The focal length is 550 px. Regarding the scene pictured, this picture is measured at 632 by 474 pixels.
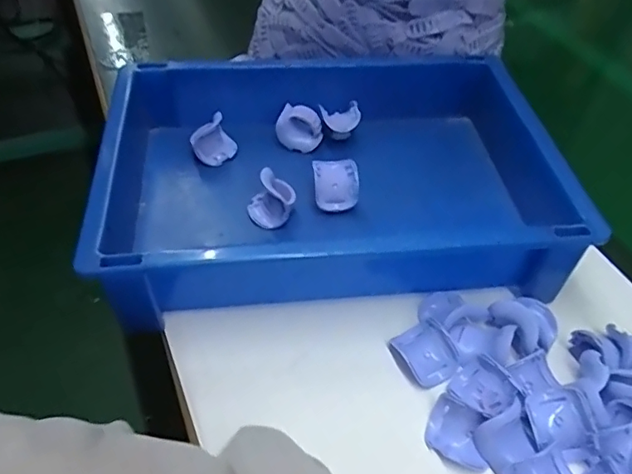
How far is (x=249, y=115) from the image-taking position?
440mm

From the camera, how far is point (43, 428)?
0.828ft

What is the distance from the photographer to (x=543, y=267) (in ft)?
1.137

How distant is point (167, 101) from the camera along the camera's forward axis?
1.428ft

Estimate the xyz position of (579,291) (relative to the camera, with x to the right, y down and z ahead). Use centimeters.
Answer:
(25.2, 5.2, 52.9)

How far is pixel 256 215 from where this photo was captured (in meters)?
0.396

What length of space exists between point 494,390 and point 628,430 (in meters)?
0.068

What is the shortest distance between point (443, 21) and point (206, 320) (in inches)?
11.87

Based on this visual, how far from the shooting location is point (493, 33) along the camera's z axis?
0.479 metres

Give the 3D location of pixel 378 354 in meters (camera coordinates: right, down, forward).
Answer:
(0.040, 0.074, 0.351)

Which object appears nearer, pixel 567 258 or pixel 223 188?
pixel 567 258

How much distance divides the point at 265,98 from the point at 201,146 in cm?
6.5

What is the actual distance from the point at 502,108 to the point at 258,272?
24.0cm

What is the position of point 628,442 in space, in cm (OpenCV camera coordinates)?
(16.3, 10.8, 28.9)

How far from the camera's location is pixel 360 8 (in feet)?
1.472

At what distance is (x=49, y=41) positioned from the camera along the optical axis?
133.8 cm

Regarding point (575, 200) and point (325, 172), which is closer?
point (575, 200)

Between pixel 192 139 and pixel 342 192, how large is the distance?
4.87 inches

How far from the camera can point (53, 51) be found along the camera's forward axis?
139.2cm

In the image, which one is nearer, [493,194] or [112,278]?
[112,278]

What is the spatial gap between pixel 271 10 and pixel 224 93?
4.27 inches

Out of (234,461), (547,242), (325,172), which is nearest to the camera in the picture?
(234,461)

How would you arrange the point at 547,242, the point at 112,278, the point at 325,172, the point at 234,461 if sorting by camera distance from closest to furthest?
the point at 234,461, the point at 112,278, the point at 547,242, the point at 325,172
